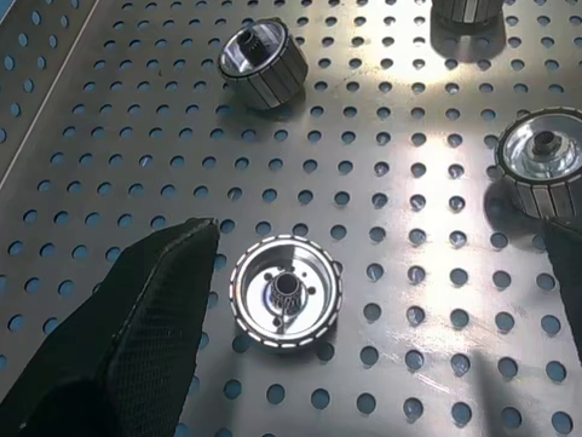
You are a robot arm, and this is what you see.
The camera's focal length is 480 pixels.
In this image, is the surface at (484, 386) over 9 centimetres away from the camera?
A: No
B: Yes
B: Yes
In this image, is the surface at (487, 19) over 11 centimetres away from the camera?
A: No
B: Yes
B: Yes
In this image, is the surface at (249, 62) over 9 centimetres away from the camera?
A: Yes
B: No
A: Yes
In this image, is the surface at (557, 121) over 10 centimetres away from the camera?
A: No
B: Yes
B: Yes
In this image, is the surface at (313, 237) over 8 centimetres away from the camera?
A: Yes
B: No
A: Yes
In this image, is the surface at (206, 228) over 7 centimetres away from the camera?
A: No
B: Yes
B: Yes
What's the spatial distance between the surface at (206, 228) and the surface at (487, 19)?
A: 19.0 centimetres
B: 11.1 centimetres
A: 19.0 centimetres
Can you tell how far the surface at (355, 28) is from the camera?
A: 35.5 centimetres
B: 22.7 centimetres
B: 22.7 centimetres
